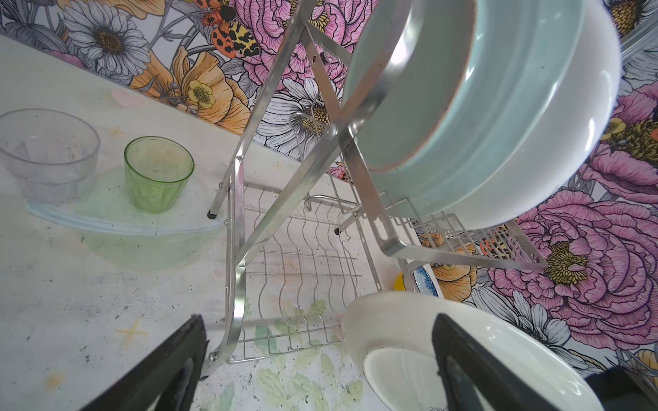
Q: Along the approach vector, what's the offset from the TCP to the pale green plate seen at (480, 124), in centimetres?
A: 6.1
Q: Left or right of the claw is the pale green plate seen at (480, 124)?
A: right
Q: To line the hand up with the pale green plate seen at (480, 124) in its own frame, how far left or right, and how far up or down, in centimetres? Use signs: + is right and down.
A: [8.5, -6.6]
